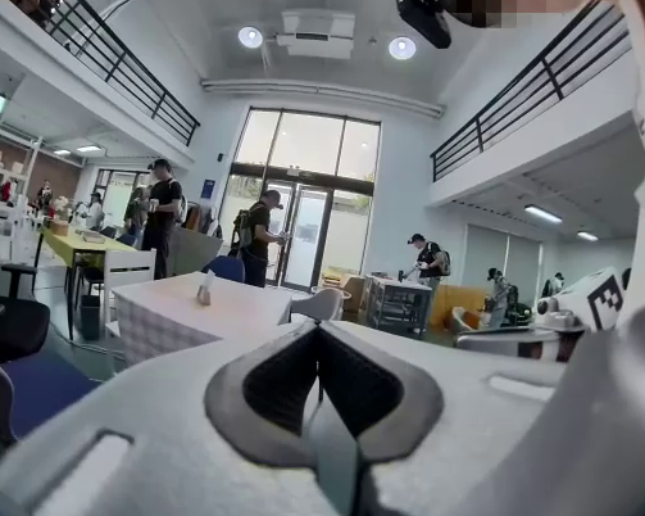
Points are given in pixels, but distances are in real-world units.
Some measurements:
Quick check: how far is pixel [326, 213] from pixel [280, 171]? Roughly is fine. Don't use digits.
One hundred fifty-one centimetres
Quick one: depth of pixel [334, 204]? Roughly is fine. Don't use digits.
Four hundred twenty-nine centimetres
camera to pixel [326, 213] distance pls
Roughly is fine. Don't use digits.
Four hundred twenty-seven centimetres
